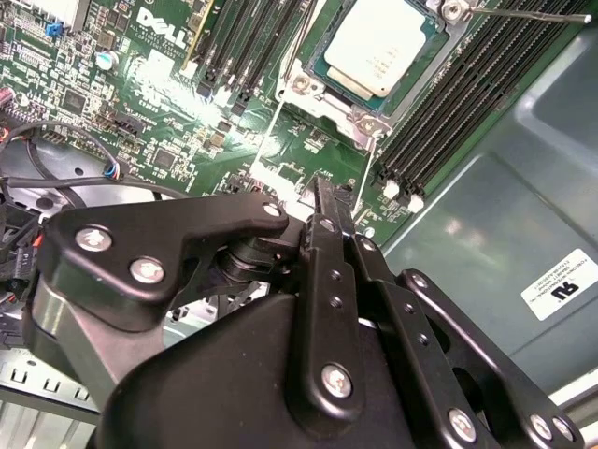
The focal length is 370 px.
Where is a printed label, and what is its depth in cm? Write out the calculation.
Location: (574, 275)
Edges: (530, 308), (592, 260)
Size in the image = √((592 − 530)² + (308 − 260)²) = 78 px
Actual size ≈ 3.0 cm
Distance from the camera = focal length × actual size ÷ size in the image = 370 × 3.0 ÷ 78 = 14.2 cm
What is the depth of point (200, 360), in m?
0.062
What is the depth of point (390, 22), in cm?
18.6
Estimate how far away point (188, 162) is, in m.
0.235
